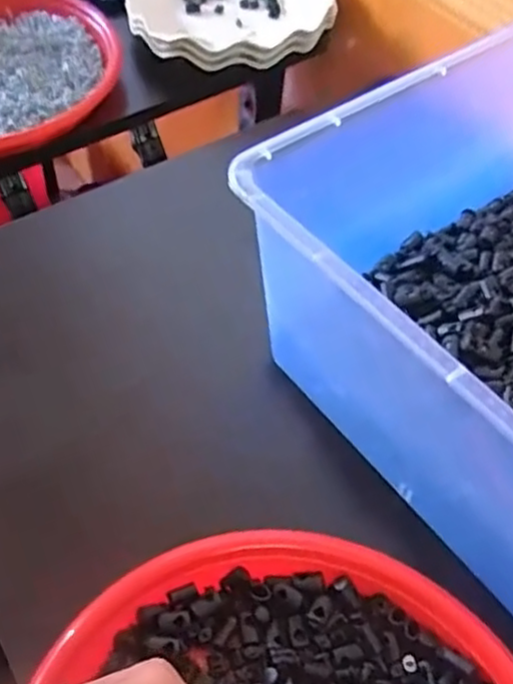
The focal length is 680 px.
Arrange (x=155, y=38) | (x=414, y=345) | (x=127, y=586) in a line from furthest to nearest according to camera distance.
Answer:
(x=155, y=38) → (x=127, y=586) → (x=414, y=345)

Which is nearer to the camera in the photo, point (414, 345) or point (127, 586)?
point (414, 345)

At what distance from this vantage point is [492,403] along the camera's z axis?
26.1 cm

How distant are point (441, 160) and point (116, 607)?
330mm

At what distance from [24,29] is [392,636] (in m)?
0.605

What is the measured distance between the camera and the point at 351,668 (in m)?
0.325

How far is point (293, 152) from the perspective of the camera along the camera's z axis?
34.9cm

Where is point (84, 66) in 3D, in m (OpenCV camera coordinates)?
(-0.156, -0.247, 0.606)

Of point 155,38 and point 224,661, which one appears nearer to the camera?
point 224,661

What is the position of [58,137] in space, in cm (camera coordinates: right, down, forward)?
(-16.5, -16.8, 55.5)

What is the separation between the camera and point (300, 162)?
35.6cm

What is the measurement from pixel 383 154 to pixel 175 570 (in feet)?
0.847

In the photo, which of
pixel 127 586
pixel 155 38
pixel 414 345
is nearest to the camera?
pixel 414 345

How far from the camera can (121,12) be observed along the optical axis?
70.0 centimetres

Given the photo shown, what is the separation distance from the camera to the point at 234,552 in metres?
0.339

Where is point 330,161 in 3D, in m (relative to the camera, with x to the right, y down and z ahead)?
(0.038, -0.096, 0.372)

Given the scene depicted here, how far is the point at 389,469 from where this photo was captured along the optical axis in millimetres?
385

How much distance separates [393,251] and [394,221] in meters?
0.023

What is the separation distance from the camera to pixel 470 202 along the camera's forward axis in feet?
1.649

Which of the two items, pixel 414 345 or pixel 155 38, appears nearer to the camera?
pixel 414 345

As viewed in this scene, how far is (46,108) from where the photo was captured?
0.562m

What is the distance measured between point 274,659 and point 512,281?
25.3 centimetres

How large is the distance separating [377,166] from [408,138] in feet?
0.085
